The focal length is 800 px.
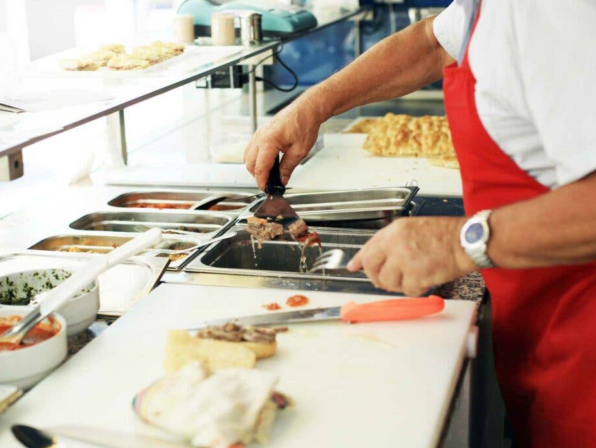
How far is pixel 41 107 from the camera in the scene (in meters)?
1.46

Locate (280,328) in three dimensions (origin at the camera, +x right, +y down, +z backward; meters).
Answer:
(-0.03, 0.17, -1.29)

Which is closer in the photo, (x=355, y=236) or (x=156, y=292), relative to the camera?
(x=156, y=292)

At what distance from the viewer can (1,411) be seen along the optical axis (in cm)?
102

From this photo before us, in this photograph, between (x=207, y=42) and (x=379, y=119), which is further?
(x=379, y=119)

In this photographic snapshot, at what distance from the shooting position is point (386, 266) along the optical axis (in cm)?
116

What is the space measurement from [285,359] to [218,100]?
8.59ft

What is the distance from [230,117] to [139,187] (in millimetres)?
1045

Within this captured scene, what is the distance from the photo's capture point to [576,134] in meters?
1.01

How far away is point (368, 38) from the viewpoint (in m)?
4.90

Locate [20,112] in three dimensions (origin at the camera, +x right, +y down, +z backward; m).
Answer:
(-0.49, -0.20, -1.41)

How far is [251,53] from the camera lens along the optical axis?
2202 millimetres

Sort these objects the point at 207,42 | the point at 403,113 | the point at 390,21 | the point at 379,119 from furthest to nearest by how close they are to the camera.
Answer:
the point at 390,21 > the point at 403,113 > the point at 379,119 > the point at 207,42

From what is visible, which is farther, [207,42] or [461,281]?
[207,42]

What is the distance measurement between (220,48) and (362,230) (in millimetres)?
814

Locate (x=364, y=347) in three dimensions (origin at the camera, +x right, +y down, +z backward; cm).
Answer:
(10, 19, -122)

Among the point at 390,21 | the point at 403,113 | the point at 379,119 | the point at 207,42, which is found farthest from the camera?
the point at 390,21

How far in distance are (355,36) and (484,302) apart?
3.46 m

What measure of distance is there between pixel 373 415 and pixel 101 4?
2670 millimetres

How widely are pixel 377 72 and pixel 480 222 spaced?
2.57ft

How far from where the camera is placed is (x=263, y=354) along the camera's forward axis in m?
1.17

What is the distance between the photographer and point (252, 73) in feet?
8.78

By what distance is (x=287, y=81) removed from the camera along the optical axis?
478 centimetres
